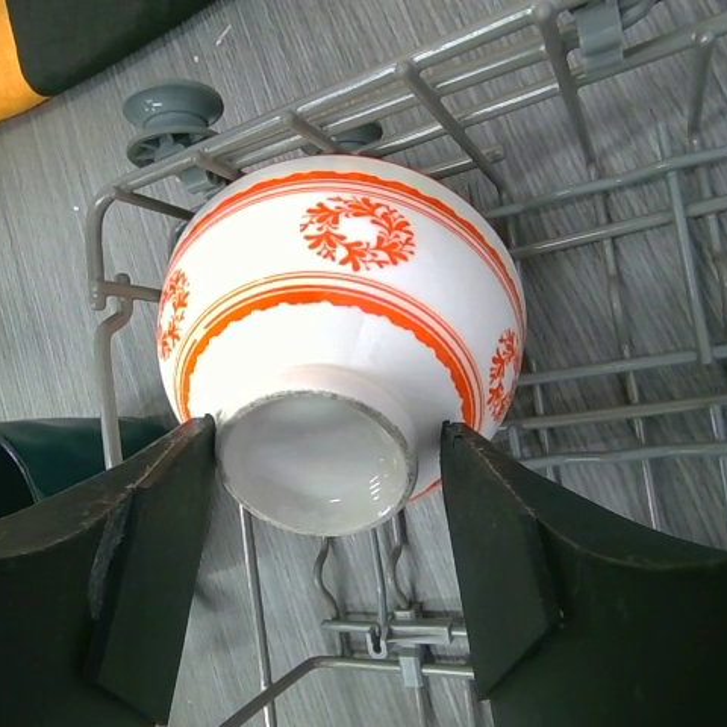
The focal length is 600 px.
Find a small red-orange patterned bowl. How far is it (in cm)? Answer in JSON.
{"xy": [341, 311], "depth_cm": 13.4}
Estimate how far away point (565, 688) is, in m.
0.071
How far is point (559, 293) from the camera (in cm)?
19.9
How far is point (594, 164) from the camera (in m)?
0.194
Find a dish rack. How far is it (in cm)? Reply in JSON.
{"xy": [439, 99], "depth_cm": 13.8}
